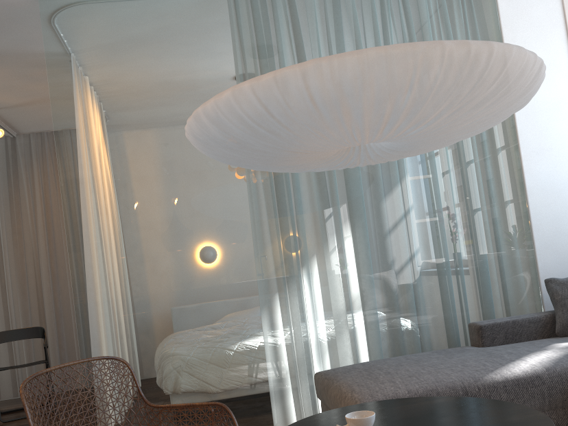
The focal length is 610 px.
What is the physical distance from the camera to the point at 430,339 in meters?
3.74

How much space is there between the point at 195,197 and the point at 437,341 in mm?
1729

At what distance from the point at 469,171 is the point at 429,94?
201 cm

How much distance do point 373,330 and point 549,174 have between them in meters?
1.54

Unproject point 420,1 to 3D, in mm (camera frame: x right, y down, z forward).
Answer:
(874, -1349, 3976)

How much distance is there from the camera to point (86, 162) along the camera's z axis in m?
3.56

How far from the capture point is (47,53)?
360cm

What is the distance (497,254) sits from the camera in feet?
12.7

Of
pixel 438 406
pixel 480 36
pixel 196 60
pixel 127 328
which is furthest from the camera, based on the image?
pixel 480 36

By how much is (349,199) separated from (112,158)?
1.45 metres

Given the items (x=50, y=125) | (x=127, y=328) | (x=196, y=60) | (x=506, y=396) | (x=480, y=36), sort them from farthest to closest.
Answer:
1. (x=50, y=125)
2. (x=480, y=36)
3. (x=196, y=60)
4. (x=127, y=328)
5. (x=506, y=396)

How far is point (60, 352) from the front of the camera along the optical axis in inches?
244

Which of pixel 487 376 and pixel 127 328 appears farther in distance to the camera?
pixel 127 328

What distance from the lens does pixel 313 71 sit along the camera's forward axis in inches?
75.5

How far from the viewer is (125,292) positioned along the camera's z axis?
11.5 feet

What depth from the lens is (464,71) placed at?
6.48ft

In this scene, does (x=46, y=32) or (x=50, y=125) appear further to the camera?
(x=50, y=125)

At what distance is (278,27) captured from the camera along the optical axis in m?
3.82

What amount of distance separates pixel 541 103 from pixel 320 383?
233 centimetres

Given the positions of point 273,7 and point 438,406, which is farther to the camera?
point 273,7

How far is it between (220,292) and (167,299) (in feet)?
1.04

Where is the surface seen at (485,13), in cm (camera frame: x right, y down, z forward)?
(130, -129, 403)

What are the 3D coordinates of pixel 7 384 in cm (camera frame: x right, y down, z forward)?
(-284, 176, 608)
